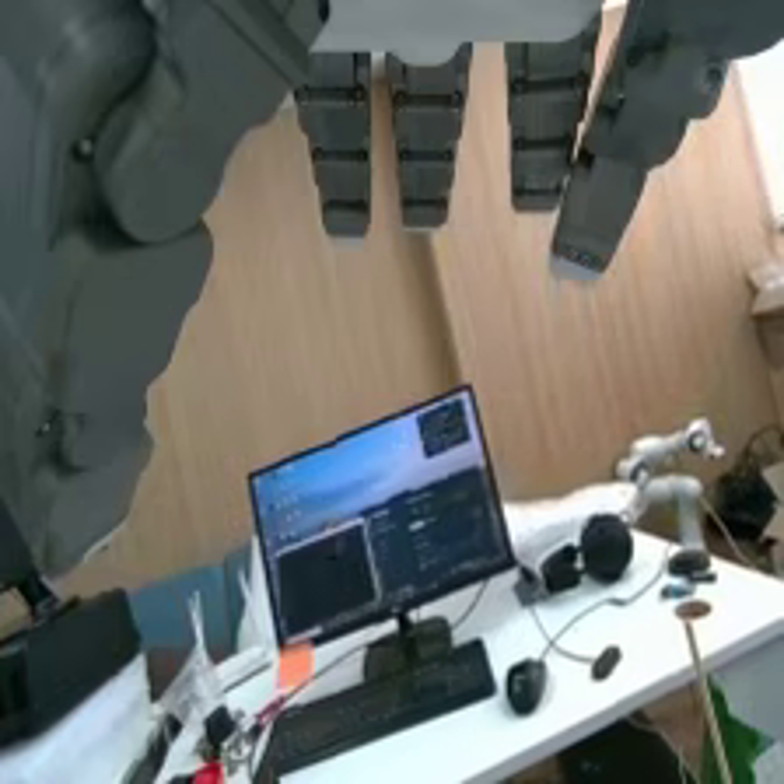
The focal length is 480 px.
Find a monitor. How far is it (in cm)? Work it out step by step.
Location: (376, 516)
Edge pixels: (265, 568), (491, 474)
Apparent size = √((491 − 265)² + (568 − 474)²) = 245 px
True size ≈ 53.1 cm
Distance from the camera = focal length × true size / apparent size = 480 × 53.1 / 245 = 104.0 cm
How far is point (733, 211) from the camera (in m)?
3.013
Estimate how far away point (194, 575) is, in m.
2.375
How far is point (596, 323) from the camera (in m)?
2.816
